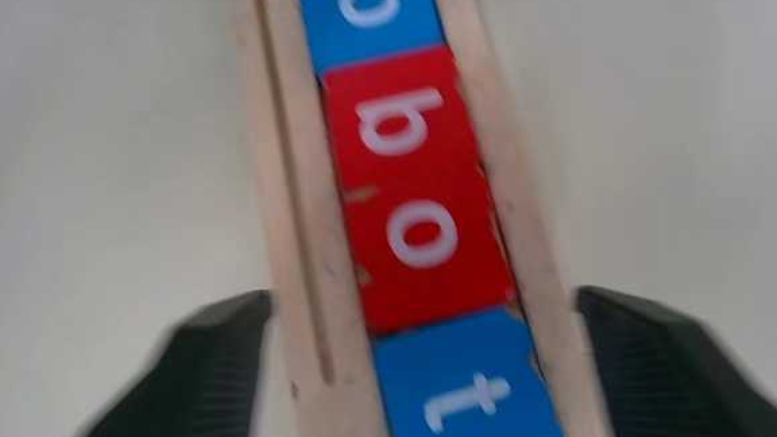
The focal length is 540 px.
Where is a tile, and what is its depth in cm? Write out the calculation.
Location: (472, 422)
Edge pixels: (390, 424), (543, 382)
Size in pixels = sqrt((543 - 390)**2 + (424 - 382)**2) = 159 px
True size ~ 3.1 cm
Depth = focal length * true size / size in pixels = 540 * 3.1 / 159 = 10.5 cm
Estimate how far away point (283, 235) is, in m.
0.12
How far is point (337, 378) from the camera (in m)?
0.11
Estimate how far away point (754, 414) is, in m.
0.06
